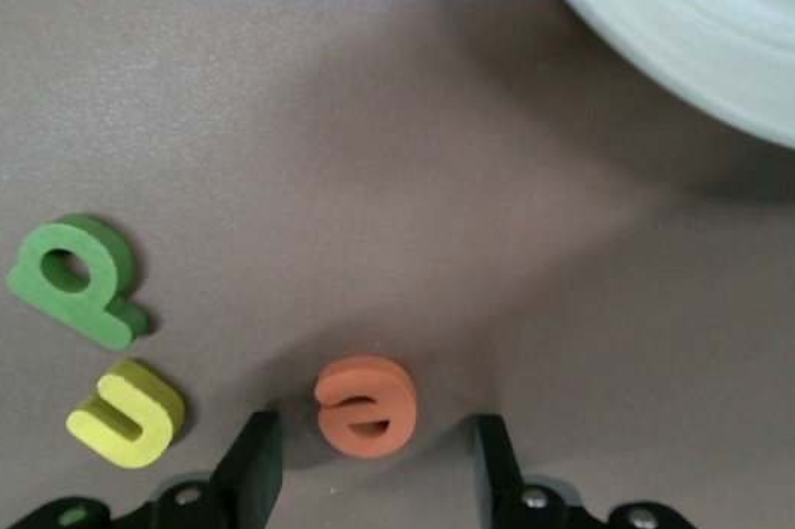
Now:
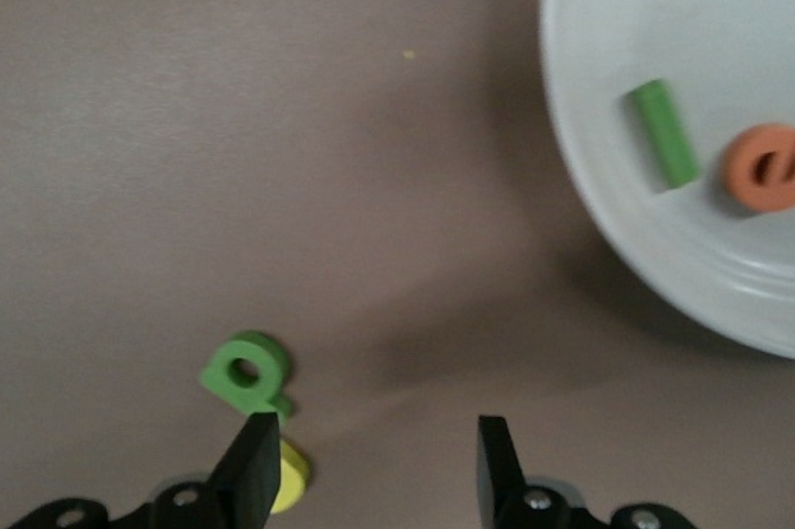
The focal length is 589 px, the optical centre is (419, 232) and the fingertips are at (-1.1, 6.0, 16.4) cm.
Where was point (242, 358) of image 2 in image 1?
[64, 248]
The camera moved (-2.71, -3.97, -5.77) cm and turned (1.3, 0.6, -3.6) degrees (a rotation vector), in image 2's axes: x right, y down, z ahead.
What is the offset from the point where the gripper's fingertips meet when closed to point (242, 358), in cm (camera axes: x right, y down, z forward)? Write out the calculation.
Same point in image 1: (64, 248)
Lens distortion: small
With the camera's turn undone = (64, 248) rotated by (-1.3, -0.6, 3.6) degrees = (55, 239)
Disparity in x = 55 - 242 = -187 px
Pixels from centre = 55 - 419 = -364 px
Depth = (focal length · move right - pixels from centre · move ahead) / disparity = (589 · (-2.71) - (-364) · (-5.77)) / (-187) = (-1596.19 - 2100.28) / (-187) = -3696.47 / (-187) = 19.8 cm
Right of the camera = (x - centre x) · depth / focal length = (242 - 419) · 19.8 / 589 = -6.0 cm
Down from the camera = (y - centre y) · depth / focal length = (358 - 232) · 19.8 / 589 = 4.2 cm
Offset = (right, down, depth) - fingertips = (-6.0, 4.2, 19.8) - (-1.1, 6.0, 16.4) = (-4.9, -1.8, 3.4) cm
Would closing now pinch that exact spot? no
